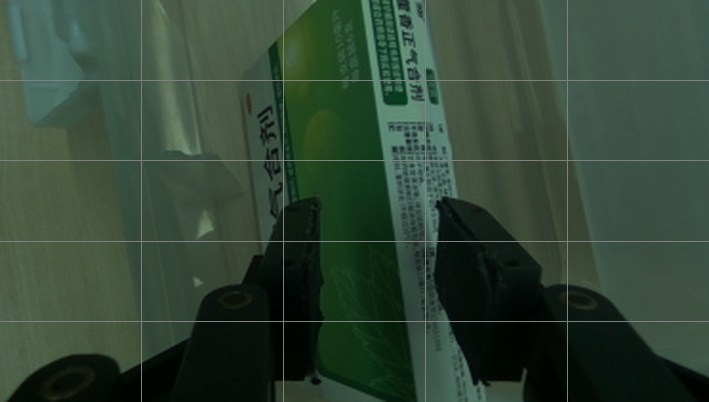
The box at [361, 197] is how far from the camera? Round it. 13 cm
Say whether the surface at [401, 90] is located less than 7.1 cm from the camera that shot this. no
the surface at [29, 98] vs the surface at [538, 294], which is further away the surface at [29, 98]
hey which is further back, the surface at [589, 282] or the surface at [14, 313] the surface at [589, 282]
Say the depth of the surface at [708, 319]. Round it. 24 cm
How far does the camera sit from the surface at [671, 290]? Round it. 24 cm
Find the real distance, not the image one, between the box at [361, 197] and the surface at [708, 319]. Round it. 24 cm
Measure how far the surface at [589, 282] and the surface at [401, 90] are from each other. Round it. 18 cm
